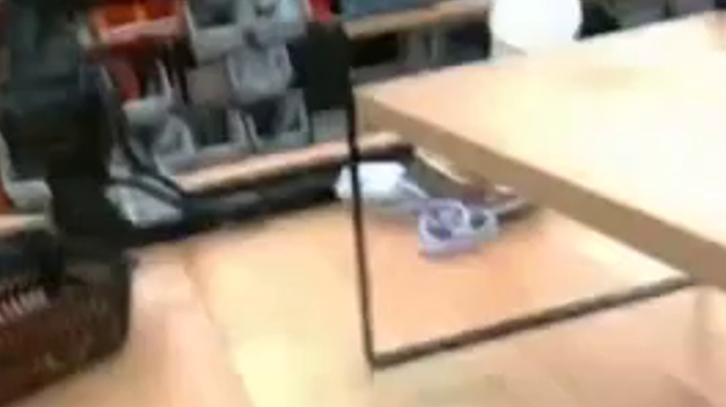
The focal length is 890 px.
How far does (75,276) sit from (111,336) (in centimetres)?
6.7

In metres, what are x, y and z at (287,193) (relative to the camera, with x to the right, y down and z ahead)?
(-0.062, -0.007, 0.723)

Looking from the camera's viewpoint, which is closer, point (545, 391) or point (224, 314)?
point (545, 391)

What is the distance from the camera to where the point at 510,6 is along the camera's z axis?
2.080ft

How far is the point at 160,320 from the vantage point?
0.56 metres

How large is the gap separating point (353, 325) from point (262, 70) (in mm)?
1754

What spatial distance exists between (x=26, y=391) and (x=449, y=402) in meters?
0.23

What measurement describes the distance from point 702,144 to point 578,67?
12.5cm

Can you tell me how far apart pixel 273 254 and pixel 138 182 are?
0.15m

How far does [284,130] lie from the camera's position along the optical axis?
2.29m

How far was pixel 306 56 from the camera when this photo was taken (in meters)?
2.23

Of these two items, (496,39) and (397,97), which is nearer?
(397,97)

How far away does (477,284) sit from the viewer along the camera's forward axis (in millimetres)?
558

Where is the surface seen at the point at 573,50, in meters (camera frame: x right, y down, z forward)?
(0.092, -0.067, 0.436)

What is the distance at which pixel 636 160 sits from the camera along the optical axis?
0.911 feet

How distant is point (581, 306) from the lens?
515 mm

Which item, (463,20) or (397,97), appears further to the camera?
(463,20)

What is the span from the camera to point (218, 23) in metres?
2.13

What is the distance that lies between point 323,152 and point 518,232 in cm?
24.8

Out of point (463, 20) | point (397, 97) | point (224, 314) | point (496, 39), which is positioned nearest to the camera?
point (397, 97)

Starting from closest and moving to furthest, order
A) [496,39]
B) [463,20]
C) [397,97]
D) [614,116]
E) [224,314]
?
[614,116], [397,97], [224,314], [496,39], [463,20]

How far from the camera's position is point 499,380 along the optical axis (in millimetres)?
450

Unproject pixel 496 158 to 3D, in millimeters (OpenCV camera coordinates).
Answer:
(42, -14, 310)
